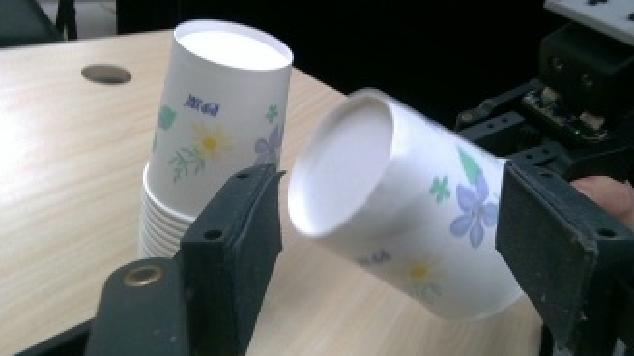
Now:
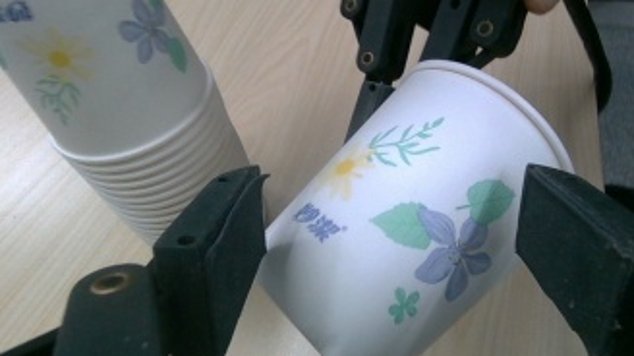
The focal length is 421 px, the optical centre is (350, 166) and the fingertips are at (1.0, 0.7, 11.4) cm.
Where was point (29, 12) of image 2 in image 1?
[217, 112]
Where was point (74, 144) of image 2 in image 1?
[165, 195]
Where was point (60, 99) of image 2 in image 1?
[187, 165]
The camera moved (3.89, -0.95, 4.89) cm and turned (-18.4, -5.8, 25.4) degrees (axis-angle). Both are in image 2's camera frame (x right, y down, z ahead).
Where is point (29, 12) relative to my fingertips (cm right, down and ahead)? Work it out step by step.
Match in image 1: (217, 112)
Lens distortion: small
With the camera's turn undone = (217, 112) rotated by (18.4, 5.8, -25.4) degrees = (213, 31)
Shift in x = 213 − 29 = 184 px
Pixels from centre = 213 − 350 = -137 px
Depth = (focal length × move right − pixels from centre × move ahead) / shift = (421 × 3.89 − (-137) × 4.89) / 184 = (1637.69 − (-669.93)) / 184 = 2307.62 / 184 = 12.5 cm
Right of the camera = (x − centre x) × depth / focal length = (29 − 350) × 12.5 / 421 = -9.5 cm
Down from the camera = (y − centre y) × depth / focal length = (12 − 166) × 12.5 / 421 = -4.6 cm
From the fingertips = (right, down, depth) − fingertips = (-9.5, -4.6, 12.5) − (1.0, 0.7, 11.4) = (-10.5, -5.3, 1.1) cm
If I closed now, would that point be between the fingertips? no
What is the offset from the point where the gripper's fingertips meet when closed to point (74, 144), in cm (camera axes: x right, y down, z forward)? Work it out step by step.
Match in image 1: (165, 195)
Lens distortion: small
With the camera's turn undone = (165, 195) rotated by (18.4, 5.8, -25.4) degrees = (213, 129)
Shift in x = 213 − 74 = 139 px
Pixels from centre = 213 − 350 = -137 px
Depth = (focal length × move right − pixels from centre × move ahead) / shift = (421 × 3.89 − (-137) × 4.89) / 139 = (1637.69 − (-669.93)) / 139 = 2307.62 / 139 = 16.6 cm
Right of the camera = (x − centre x) × depth / focal length = (74 − 350) × 16.6 / 421 = -10.9 cm
Down from the camera = (y − centre y) × depth / focal length = (144 − 166) × 16.6 / 421 = -0.9 cm
From the fingertips = (right, down, depth) − fingertips = (-10.9, -0.9, 16.6) − (1.0, 0.7, 11.4) = (-11.9, -1.6, 5.2) cm
If I closed now, would that point be between the fingertips? no
